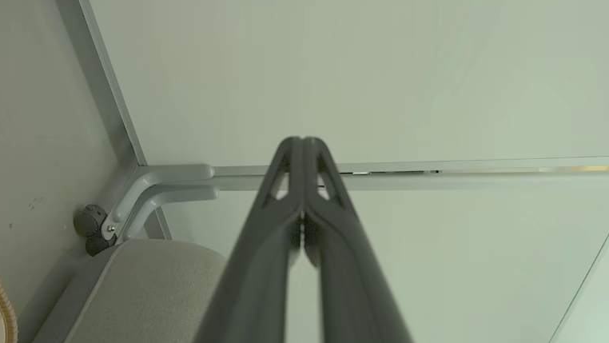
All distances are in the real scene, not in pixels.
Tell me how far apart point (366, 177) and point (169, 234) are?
1.829 ft

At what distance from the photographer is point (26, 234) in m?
0.654

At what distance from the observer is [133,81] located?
78.7cm

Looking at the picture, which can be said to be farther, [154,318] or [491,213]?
[491,213]

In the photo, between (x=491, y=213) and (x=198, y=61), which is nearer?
(x=198, y=61)

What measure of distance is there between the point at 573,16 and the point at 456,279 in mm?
763

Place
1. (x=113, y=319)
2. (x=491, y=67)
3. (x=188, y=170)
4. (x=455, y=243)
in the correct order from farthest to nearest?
(x=455, y=243) > (x=188, y=170) > (x=491, y=67) > (x=113, y=319)

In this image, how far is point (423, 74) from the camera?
756 millimetres

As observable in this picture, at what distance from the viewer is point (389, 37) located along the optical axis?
0.709 meters

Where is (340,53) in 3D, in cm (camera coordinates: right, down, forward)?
(7.0, -22.6, 73.2)

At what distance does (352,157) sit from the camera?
89.8cm

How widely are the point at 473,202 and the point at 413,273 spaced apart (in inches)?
11.76

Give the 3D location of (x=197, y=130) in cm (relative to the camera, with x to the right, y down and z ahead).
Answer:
(-23.7, -9.1, 86.5)

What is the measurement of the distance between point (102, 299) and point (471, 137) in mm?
774

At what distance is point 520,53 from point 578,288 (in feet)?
2.663

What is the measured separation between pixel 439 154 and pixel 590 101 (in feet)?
1.007

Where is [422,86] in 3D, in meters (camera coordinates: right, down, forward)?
(0.236, -0.169, 0.773)

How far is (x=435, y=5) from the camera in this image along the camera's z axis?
0.666m

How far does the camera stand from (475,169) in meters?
0.912

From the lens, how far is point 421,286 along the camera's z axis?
1.191 meters

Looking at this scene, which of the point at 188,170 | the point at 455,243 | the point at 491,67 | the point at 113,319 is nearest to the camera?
the point at 113,319

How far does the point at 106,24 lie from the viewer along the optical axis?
707 millimetres

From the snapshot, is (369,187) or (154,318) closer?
(154,318)
